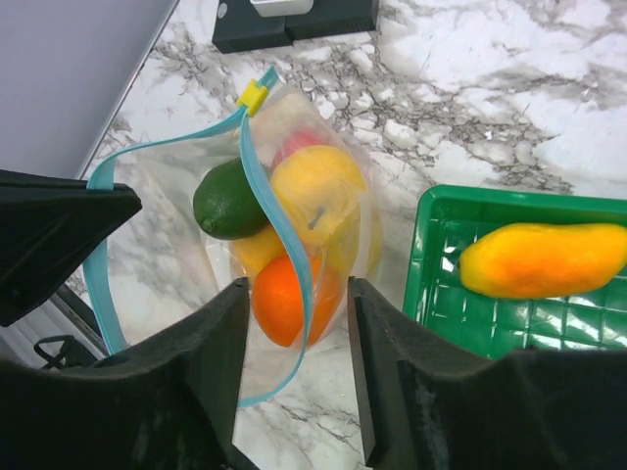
Q1. For avoiding the round toy fruit located at column 275, row 298, which lateral direction is correct for the gripper?
(A) right
(B) left
A1. (A)

Q2. Alignment check: must the dark green fruit located at column 227, row 210 move left or right in the picture to be in line with the fixed gripper?
(A) left
(B) right
A2. (B)

Q3. In screen terms, is the dark green fruit located at column 227, row 210 up or down from the round toy fruit located at column 275, row 298?
(A) up
(B) down
A3. (A)

